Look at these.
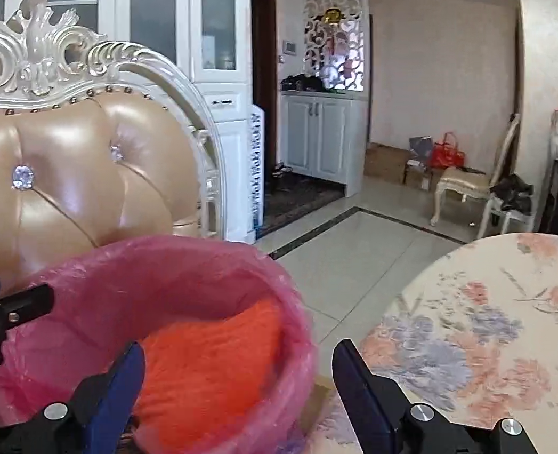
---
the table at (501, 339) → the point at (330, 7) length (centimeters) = 354
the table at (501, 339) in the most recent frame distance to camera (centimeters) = 26
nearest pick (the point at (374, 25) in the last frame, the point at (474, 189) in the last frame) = point at (474, 189) in the last frame
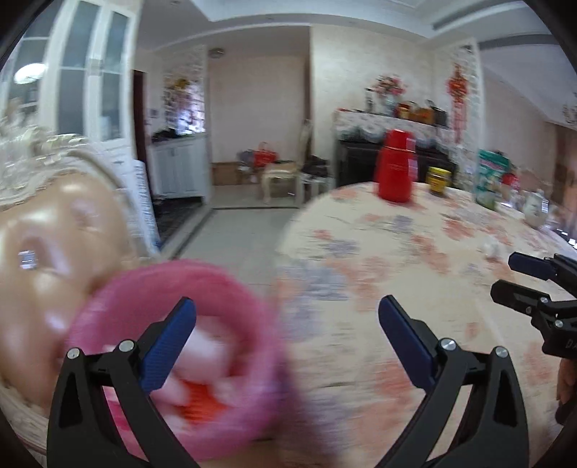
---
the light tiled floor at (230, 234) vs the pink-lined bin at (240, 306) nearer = pink-lined bin
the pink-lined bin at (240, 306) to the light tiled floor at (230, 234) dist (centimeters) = 201
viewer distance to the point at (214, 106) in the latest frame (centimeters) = 348
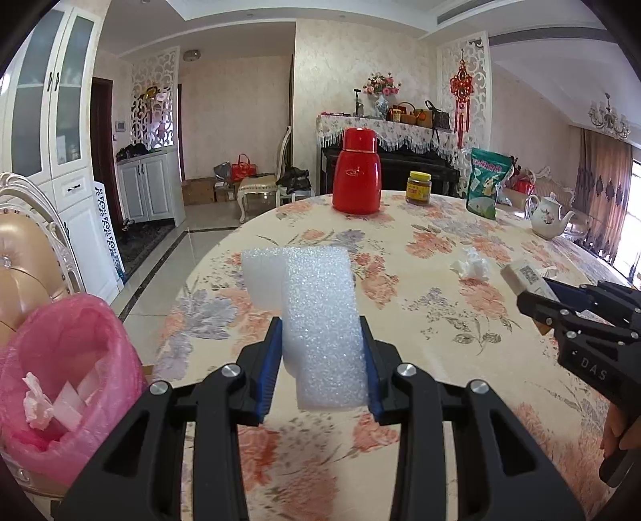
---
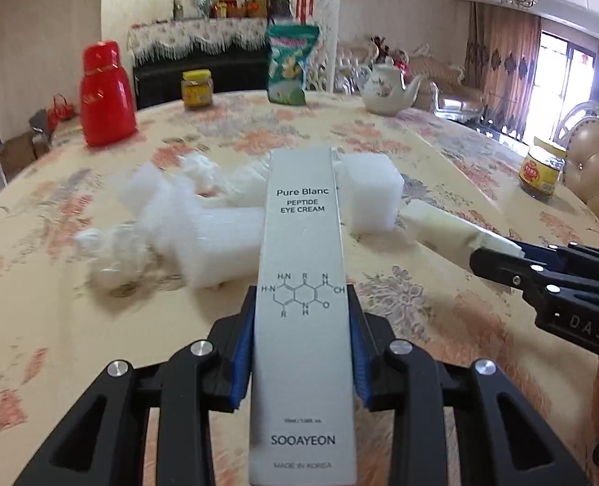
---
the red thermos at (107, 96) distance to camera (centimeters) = 45
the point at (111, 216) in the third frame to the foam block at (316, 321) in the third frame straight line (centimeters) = 334
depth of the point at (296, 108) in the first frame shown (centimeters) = 318
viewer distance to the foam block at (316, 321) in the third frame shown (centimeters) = 11
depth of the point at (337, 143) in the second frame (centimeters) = 241
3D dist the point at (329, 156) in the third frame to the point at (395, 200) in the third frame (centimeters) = 156
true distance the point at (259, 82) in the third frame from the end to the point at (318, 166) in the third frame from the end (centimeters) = 231
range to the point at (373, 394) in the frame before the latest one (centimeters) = 8
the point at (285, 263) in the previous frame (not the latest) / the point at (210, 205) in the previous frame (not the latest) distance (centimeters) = 389
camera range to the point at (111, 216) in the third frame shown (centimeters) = 218
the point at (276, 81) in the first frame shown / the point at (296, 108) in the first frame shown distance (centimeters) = 34
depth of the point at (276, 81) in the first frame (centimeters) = 309
